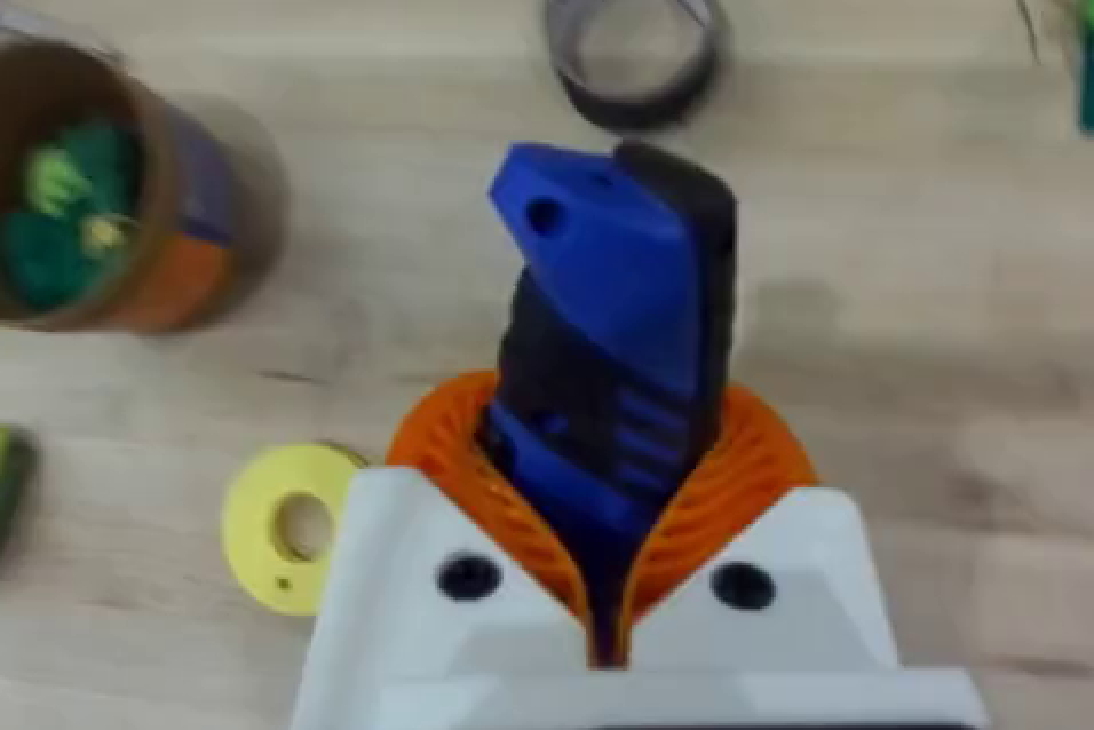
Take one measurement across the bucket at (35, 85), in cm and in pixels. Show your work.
Actual size ≈ 14.0 cm
Edge pixels: (68, 46), (68, 328)
Size in the image = 328 − 46 = 282 px
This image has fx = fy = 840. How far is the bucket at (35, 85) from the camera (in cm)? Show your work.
Distance from the camera = focal length × actual size ÷ size in the image = 840 × 14.0 ÷ 282 = 41.7 cm
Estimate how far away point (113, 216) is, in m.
0.430
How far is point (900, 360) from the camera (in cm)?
42.8
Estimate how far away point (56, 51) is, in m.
0.408
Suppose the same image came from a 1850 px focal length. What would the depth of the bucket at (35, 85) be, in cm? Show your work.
Distance from the camera = focal length × actual size ÷ size in the image = 1850 × 14.0 ÷ 282 = 91.8 cm
